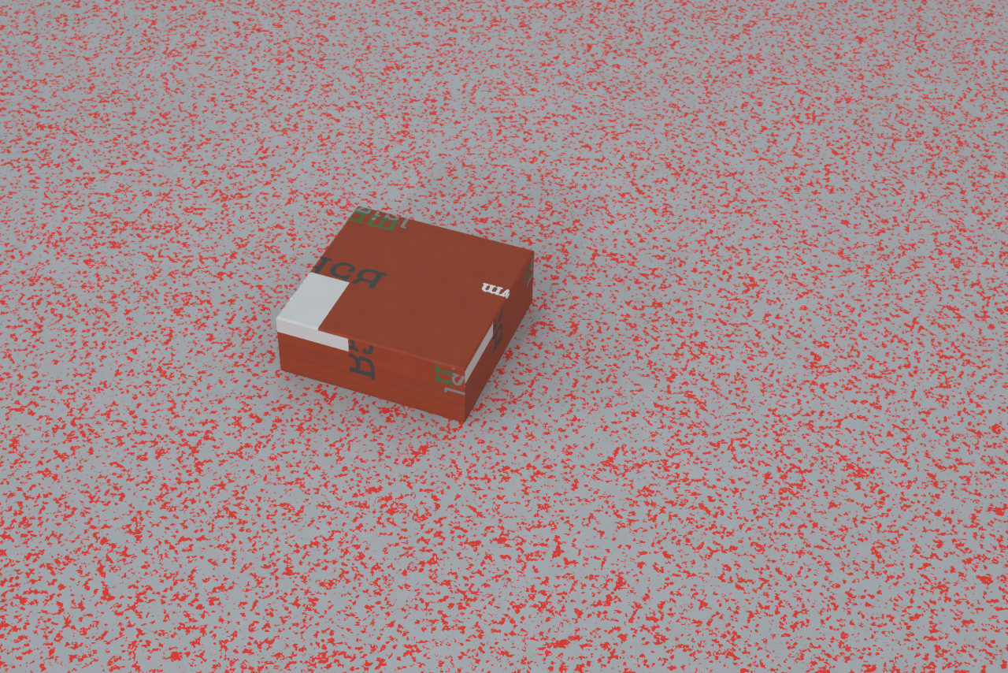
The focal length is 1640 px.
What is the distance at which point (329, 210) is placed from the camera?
72.7cm

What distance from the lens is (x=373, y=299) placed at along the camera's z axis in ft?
2.10

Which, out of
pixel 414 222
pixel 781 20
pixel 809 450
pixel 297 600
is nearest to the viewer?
pixel 297 600

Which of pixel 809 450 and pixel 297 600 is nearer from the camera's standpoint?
pixel 297 600

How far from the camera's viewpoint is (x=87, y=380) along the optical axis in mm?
644

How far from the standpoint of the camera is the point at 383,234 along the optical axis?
669 mm

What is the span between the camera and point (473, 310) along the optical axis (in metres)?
0.64

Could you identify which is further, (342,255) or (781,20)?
(781,20)

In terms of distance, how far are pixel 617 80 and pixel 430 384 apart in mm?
249

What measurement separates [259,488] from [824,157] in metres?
0.32

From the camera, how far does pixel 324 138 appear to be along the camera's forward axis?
2.516 ft

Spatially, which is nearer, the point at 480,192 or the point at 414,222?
the point at 414,222

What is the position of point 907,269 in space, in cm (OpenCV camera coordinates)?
(17.3, -2.9, 70.6)

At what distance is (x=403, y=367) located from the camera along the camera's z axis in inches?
24.51

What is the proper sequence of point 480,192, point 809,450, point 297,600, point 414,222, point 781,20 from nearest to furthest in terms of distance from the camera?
1. point 297,600
2. point 809,450
3. point 414,222
4. point 480,192
5. point 781,20

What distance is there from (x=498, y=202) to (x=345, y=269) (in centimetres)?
10.7

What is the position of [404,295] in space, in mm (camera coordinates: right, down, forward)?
(-39, -16, 642)

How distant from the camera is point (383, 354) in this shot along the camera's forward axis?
0.62 m

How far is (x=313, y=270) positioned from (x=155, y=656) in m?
0.17

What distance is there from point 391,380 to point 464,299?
4.3 cm

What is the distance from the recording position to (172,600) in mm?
565

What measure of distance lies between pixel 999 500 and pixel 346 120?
349mm

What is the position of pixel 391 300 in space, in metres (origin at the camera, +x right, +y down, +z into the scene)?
(-0.044, -0.014, 0.639)
